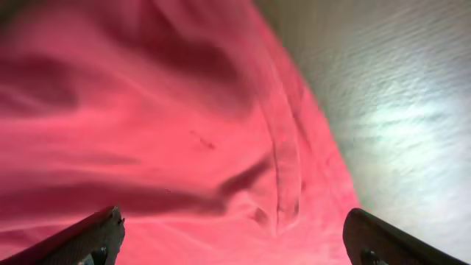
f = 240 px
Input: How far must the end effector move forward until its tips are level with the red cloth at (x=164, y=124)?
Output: 62 millimetres.
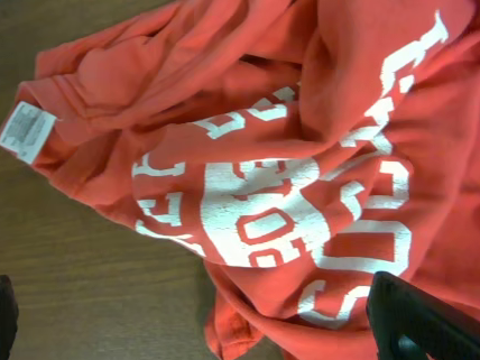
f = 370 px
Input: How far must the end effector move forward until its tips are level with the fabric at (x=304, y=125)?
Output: 113 millimetres.
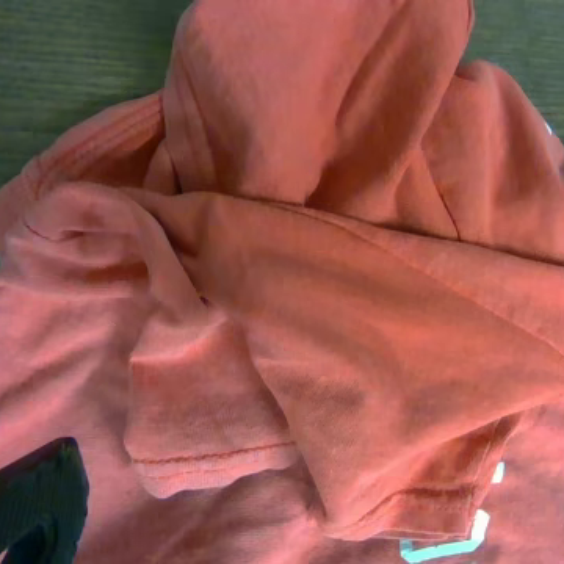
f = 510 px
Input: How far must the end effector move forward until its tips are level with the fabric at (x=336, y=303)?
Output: 73 millimetres.
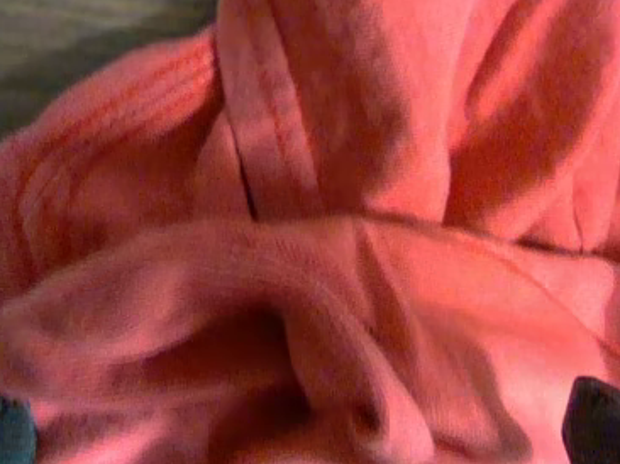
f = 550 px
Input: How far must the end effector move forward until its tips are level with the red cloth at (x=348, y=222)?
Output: 18 millimetres.
